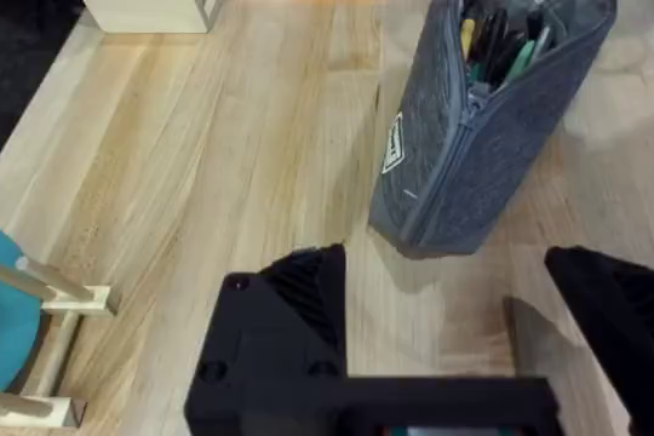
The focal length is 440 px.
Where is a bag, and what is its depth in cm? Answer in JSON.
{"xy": [466, 138], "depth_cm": 23.2}
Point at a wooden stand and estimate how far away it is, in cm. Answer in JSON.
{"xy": [72, 300], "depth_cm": 27.8}
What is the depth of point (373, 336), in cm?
26.6
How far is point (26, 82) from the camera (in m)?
1.776
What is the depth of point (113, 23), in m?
0.430
